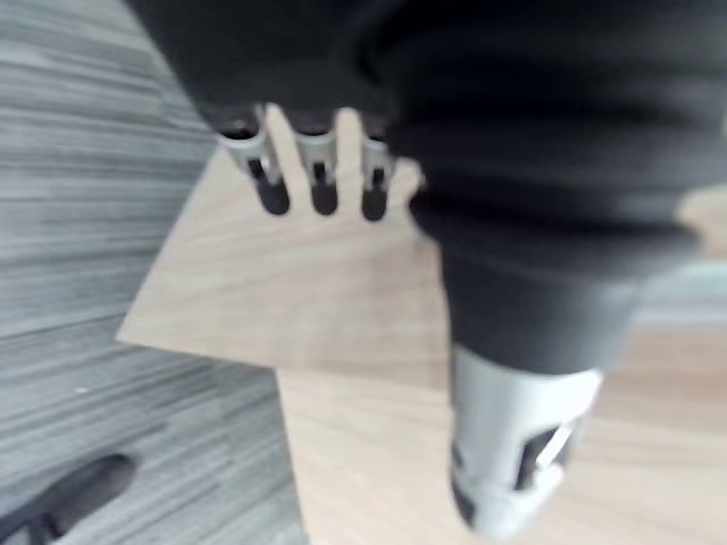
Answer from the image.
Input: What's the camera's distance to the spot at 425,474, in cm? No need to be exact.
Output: 44cm.
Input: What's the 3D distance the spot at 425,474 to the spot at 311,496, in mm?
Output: I get 370mm.
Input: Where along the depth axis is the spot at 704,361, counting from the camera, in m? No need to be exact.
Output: About 0.11m from the camera.
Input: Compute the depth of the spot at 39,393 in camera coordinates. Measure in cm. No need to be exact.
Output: I'd say 47cm.
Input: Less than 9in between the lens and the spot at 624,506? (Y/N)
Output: N.
